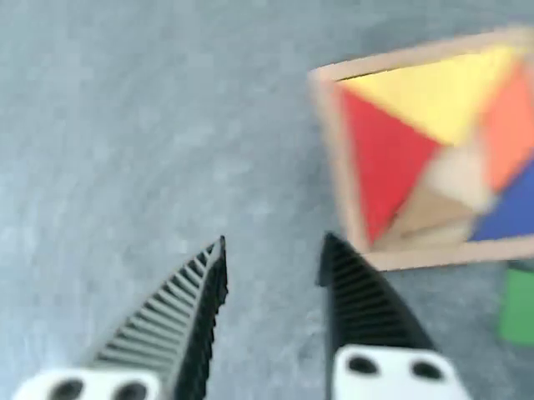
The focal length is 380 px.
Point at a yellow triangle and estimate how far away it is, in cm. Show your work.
Location: (438, 97)
Endpoints: (430, 63), (449, 144)
Size in the image = √((449 - 430)² + (144 - 63)²) = 83 px
Physical size ≈ 4.0 cm
Distance = focal length × physical size / size in the image = 380 × 4.0 / 83 = 18.3 cm
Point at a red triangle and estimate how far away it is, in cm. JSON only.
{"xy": [392, 153], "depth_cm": 18.6}
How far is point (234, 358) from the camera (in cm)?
19.8
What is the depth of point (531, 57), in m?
0.178
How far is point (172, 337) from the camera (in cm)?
8.5
